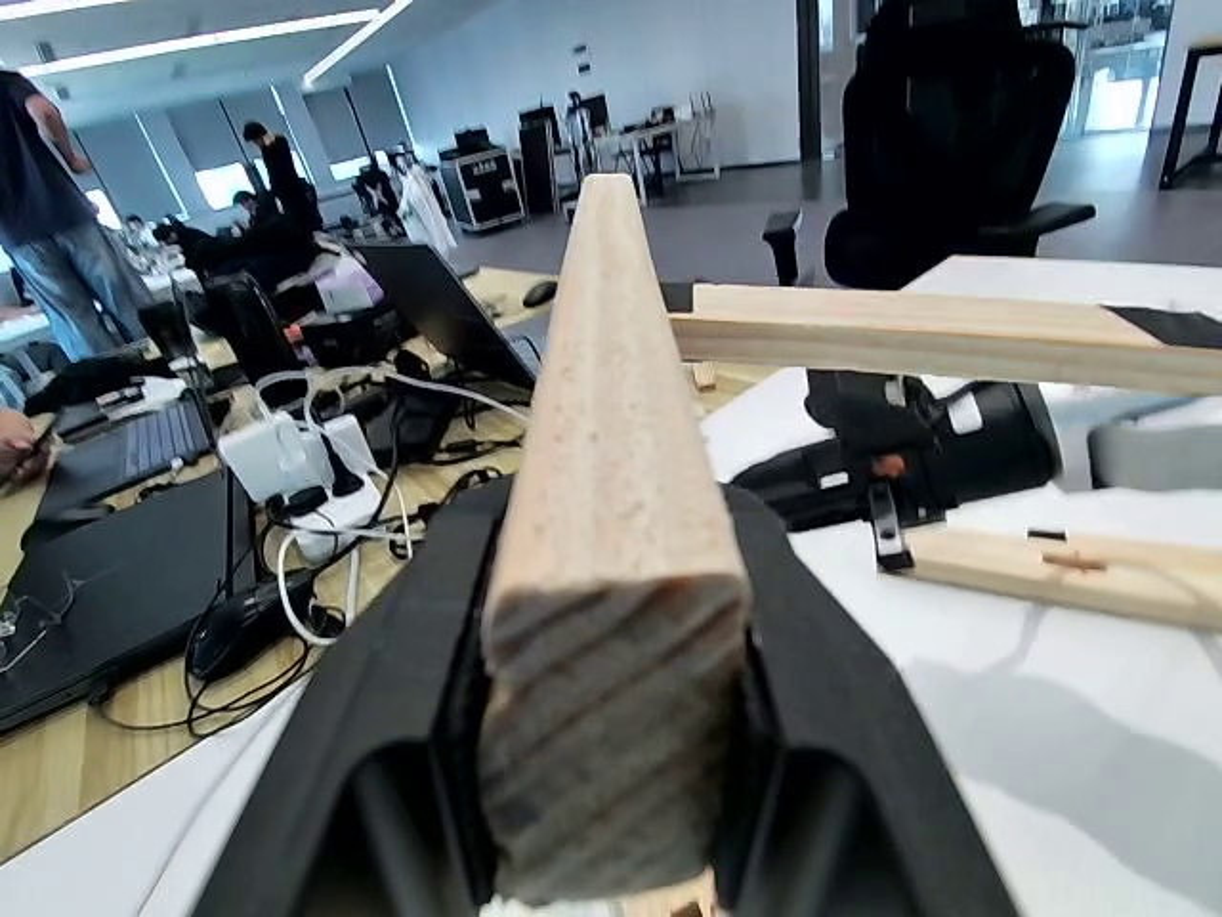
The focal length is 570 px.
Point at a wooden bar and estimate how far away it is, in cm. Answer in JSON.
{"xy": [617, 591], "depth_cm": 5.7}
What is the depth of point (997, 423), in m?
0.23
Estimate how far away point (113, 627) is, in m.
0.54
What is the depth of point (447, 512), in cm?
8.0
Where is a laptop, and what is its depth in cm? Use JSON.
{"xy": [128, 619], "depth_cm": 54.4}
